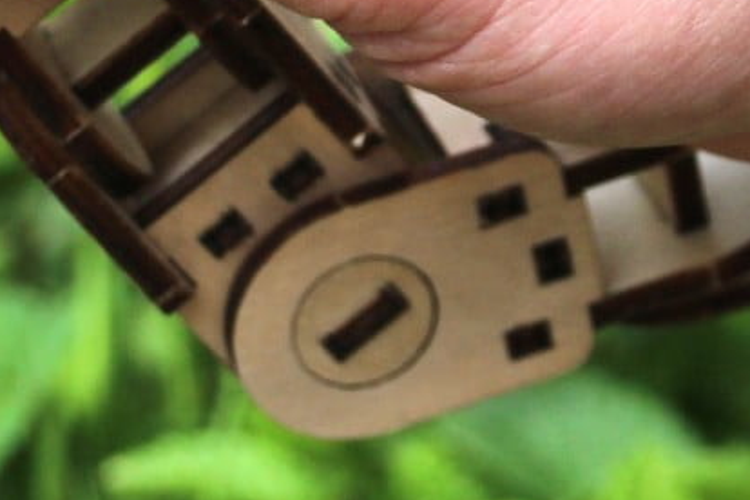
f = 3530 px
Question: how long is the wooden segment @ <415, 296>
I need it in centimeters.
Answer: 4.2cm

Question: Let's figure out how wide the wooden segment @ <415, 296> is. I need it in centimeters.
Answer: 2.4cm

